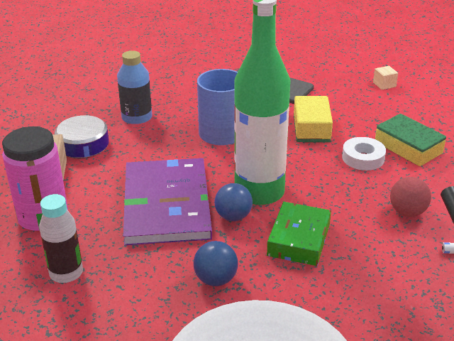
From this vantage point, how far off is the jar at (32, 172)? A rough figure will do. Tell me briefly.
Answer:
Close to 921 mm.
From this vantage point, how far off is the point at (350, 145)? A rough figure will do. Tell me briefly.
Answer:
Close to 1124 mm.
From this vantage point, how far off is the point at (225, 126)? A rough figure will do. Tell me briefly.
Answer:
Close to 1140 mm.
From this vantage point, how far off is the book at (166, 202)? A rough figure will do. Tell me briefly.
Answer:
Close to 1011 mm.
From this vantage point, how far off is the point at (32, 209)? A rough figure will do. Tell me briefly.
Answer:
Close to 955 mm.
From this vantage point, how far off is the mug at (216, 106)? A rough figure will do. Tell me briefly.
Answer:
Close to 1118 mm.
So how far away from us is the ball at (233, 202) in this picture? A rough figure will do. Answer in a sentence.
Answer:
That's 966 mm.
